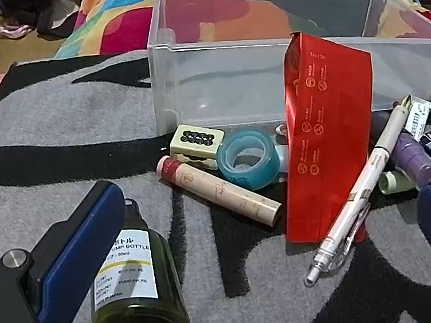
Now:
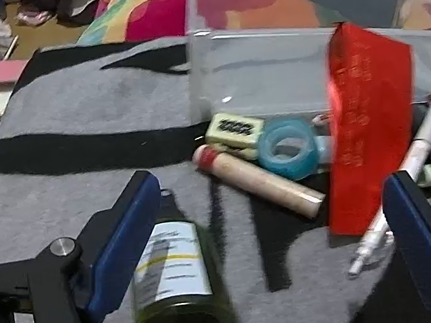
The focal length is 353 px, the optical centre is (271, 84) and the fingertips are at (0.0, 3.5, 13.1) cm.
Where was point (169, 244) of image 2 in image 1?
[124, 250]
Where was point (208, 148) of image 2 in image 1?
[170, 158]
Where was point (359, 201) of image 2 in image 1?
[316, 210]
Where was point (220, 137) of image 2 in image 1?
[182, 148]
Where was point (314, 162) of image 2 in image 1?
[275, 171]
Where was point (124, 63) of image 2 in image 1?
[95, 77]
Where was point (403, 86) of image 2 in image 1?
[363, 94]
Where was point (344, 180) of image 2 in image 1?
[300, 189]
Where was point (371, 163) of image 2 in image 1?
[328, 172]
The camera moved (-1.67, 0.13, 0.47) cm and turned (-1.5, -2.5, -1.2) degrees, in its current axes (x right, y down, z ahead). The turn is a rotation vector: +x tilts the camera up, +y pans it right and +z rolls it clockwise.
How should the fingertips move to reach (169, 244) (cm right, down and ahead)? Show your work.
Match in image 1: (124, 250)
Lens distortion: too large to triangulate
Estimated depth ≈ 12.9 cm
Right of the camera ≈ -4.2 cm
Down from the camera ≈ 6.6 cm
Offset = (right, down, depth) - fingertips = (-4.2, 6.6, 12.9) - (0.0, 3.5, 13.1) = (-4.2, 3.1, -0.2) cm
Would the fingertips close on that exact spot? no
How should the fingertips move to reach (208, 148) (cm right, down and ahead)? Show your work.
Match in image 1: (170, 158)
Lens distortion: too large to triangulate
Estimated depth ≈ 21.7 cm
Right of the camera = (x - centre x) * depth / focal length = (208 - 271) * 21.7 / 353 = -3.9 cm
Down from the camera = (y - centre y) * depth / focal length = (148 - 84) * 21.7 / 353 = 3.9 cm
Offset = (right, down, depth) - fingertips = (-3.9, 3.9, 21.7) - (0.0, 3.5, 13.1) = (-3.9, 0.4, 8.6) cm
Would the fingertips close on that exact spot? no
